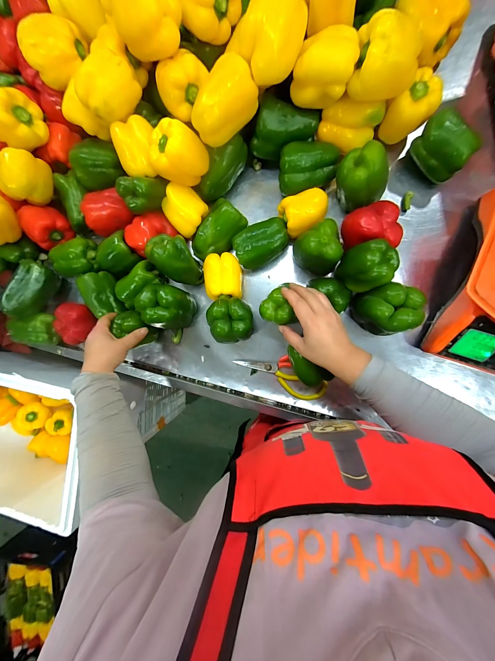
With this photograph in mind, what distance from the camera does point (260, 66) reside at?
1.157 ft

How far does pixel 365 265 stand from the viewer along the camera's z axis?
374 mm

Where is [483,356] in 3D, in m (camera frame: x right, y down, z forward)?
(0.397, 0.043, 0.415)

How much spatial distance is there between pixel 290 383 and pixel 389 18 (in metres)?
0.556

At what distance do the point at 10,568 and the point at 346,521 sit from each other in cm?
214.3

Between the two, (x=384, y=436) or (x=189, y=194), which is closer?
(x=384, y=436)

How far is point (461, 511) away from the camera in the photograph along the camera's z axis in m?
0.187

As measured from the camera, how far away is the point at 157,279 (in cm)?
49.8

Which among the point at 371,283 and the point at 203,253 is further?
the point at 203,253

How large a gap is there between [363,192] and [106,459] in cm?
57.6

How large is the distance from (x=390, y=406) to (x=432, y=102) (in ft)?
1.554

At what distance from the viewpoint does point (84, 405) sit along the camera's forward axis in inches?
14.72

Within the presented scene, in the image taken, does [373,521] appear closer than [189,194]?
Yes

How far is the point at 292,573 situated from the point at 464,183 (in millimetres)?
653

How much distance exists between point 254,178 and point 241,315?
1.001 feet

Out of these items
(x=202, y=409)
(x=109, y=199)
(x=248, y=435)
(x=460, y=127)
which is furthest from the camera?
(x=202, y=409)

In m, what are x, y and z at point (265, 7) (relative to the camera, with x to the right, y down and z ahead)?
(0.023, -0.425, 0.326)

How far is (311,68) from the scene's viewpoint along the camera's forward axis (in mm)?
362

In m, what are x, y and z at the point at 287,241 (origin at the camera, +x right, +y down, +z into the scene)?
(0.077, -0.170, 0.474)

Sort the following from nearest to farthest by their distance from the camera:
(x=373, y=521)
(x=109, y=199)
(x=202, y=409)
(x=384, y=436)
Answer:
(x=373, y=521) < (x=384, y=436) < (x=109, y=199) < (x=202, y=409)

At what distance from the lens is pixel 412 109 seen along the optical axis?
0.395 meters

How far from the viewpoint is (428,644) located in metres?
0.131

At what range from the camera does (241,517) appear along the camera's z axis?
0.685ft
